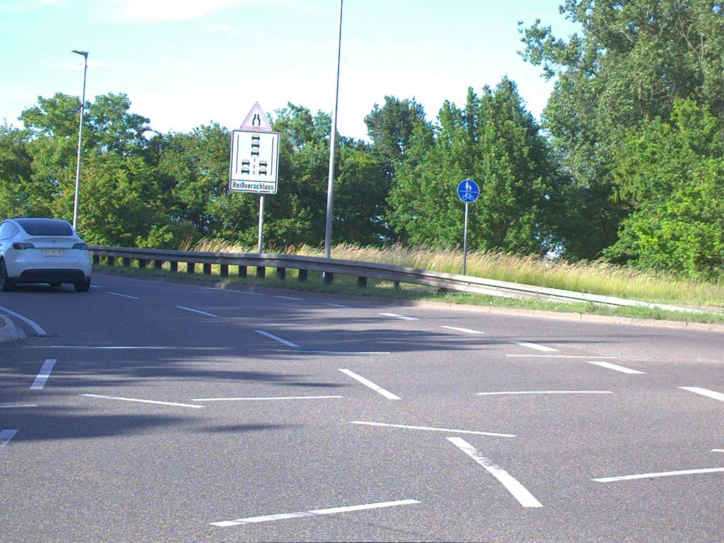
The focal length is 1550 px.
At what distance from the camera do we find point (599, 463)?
1112 cm

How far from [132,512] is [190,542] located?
97cm

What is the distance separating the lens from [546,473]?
10662 mm

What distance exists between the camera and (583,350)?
21847mm

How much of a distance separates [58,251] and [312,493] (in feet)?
80.2

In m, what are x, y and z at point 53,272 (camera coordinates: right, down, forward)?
(-6.61, 0.03, 33.22)

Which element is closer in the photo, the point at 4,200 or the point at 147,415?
the point at 147,415

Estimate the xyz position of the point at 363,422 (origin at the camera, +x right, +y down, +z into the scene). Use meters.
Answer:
(0.01, 1.28, 13.21)

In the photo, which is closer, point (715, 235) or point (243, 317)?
point (243, 317)

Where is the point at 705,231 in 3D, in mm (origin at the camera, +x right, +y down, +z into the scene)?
(17025, -2000, 76830)

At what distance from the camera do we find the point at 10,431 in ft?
39.8

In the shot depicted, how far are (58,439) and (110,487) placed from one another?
2099 millimetres

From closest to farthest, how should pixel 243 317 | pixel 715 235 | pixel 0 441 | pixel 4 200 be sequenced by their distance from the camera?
pixel 0 441
pixel 243 317
pixel 4 200
pixel 715 235

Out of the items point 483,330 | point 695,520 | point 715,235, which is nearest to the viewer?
point 695,520

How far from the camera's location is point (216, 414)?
13586 millimetres

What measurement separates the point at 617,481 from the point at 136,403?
5.40m

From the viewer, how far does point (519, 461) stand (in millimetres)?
11060

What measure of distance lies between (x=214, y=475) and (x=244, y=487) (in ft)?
1.81

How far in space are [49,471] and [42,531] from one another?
79.2 inches

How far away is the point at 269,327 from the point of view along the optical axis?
24609mm

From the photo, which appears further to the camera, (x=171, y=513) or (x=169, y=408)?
(x=169, y=408)

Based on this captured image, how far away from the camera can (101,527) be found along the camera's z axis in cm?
830

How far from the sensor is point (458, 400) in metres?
15.2
